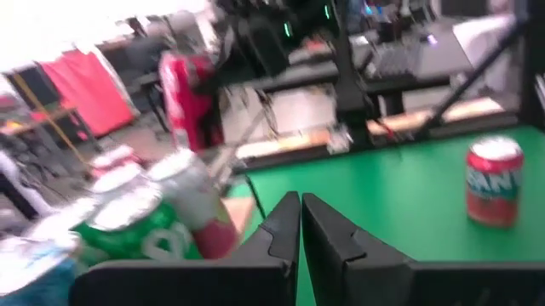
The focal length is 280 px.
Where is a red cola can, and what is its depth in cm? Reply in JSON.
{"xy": [495, 154], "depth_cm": 37.0}
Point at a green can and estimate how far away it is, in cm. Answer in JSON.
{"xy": [139, 229], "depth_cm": 20.6}
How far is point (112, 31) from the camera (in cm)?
478.5
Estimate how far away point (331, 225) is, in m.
0.07
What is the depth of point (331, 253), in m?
0.07
